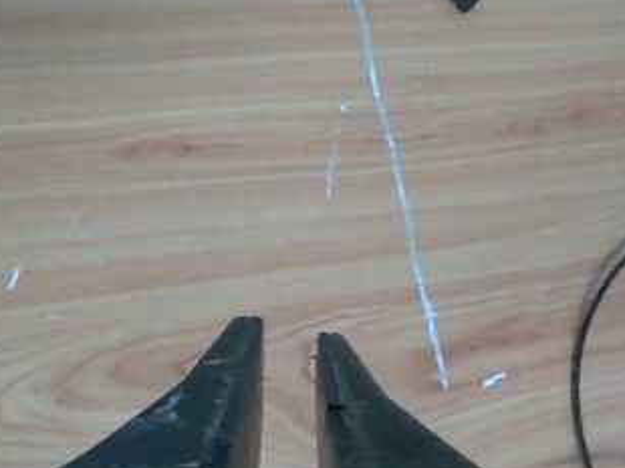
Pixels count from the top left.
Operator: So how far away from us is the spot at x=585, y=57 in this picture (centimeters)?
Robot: Somewhere near 29.0 centimeters.
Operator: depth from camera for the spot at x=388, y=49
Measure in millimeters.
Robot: 264 millimeters from the camera.
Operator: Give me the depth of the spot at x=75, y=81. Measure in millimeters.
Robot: It's roughly 230 millimeters from the lens.
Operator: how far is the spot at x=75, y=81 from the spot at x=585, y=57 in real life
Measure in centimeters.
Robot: 18.1 centimeters
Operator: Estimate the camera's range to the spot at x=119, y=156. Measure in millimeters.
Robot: Around 235 millimeters.
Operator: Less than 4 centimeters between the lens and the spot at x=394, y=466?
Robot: no
